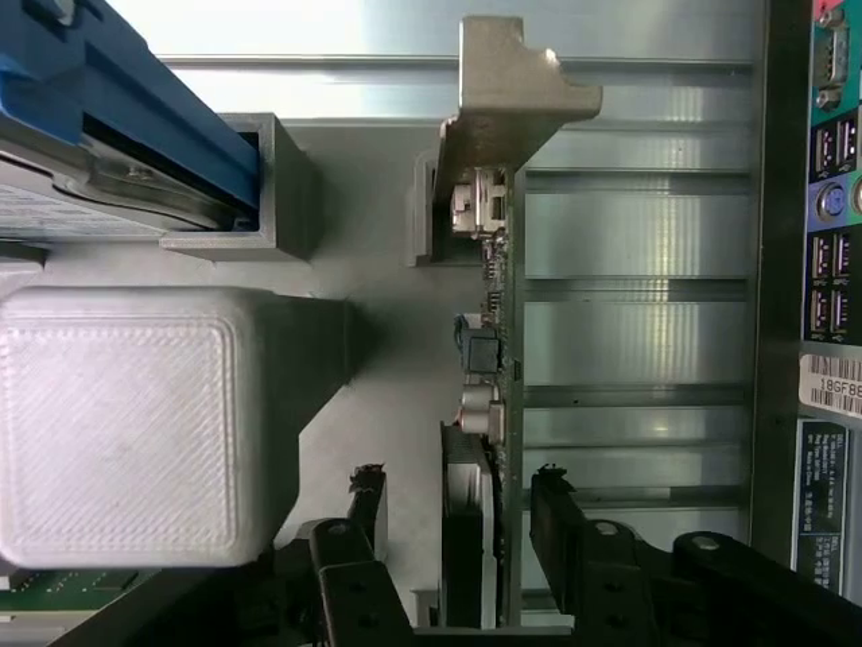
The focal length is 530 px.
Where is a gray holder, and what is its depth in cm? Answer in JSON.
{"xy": [423, 240], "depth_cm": 15.1}
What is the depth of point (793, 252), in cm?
17.9
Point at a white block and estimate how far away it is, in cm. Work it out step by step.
Location: (123, 425)
Endpoints: (175, 287), (175, 566)
Span in pixels = 566 - 287 = 279 px
Physical span ≈ 2.7 cm
Distance from the camera = focal length · physical span / span in pixels = 530 · 2.7 / 279 = 5.1 cm
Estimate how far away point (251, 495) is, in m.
0.052
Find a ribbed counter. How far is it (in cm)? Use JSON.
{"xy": [633, 229], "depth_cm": 19.4}
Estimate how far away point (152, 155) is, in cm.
9.5
